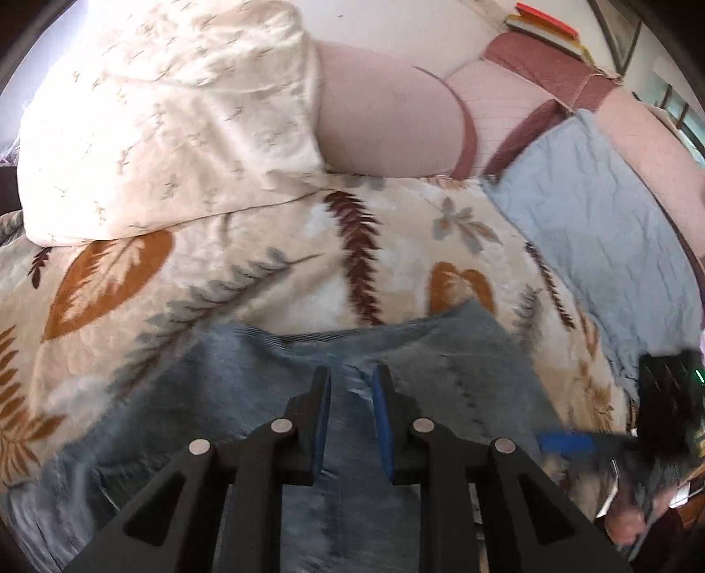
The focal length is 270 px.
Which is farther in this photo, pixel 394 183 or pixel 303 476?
pixel 394 183

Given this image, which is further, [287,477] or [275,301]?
[275,301]

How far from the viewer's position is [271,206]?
0.929ft

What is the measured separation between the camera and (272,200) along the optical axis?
0.904ft

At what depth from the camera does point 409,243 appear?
31.6 cm

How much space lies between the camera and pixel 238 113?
0.186m

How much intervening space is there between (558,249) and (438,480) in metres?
0.594

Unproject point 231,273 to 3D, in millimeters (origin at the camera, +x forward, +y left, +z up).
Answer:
(217, 100, 25)

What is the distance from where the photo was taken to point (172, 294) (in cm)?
18.7

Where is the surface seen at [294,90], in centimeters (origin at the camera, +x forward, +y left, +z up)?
(24.5, 6.3, 25.4)

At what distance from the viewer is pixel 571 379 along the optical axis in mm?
274

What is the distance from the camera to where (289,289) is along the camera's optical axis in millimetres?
223

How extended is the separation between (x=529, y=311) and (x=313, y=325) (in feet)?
1.013

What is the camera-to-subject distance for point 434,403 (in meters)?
0.190

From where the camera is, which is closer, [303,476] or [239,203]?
[303,476]

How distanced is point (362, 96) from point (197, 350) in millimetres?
393

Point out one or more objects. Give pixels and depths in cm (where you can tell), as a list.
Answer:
- light blue cloth (594, 220)
- leaf-patterned blanket (264, 264): 23.4 cm
- pink pillow (388, 110): 34.9 cm
- cream quilt (154, 110): 13.9 cm
- blue denim pants (440, 375): 20.7 cm
